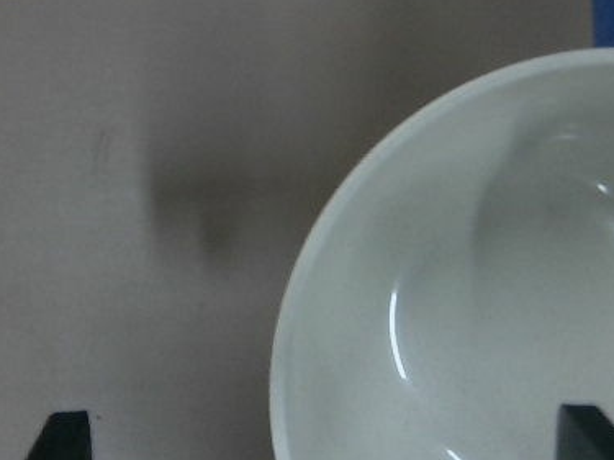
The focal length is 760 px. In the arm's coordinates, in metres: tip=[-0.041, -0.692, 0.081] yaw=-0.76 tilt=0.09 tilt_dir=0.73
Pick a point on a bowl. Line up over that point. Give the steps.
Bowl: pixel (559, 238)
Going straight down, the gripper lands at: (299, 327)
Error right in the image ≈ 0.079 m
Error up in the image ≈ 0.028 m
Image right, in the arm's axes = (cos(yaw), sin(yaw)) = (cos(-0.76), sin(-0.76)) = (0.725, -0.689)
Image up, in the arm's axes = (-sin(yaw), cos(yaw)) = (0.689, 0.725)
Move = error right × image right + error up × image up = 0.079 × (0.725, -0.689) + 0.028 × (0.689, 0.725) = (0.077, -0.034) m
New position = tip + move = (-0.041, -0.692) + (0.077, -0.034) = (0.036, -0.726) m
Length of the move = √(0.077² + (-0.034)²) = 0.084 m
Lined up before the move (within 0.02 m)? 0.084 ≥ 0.02, so no
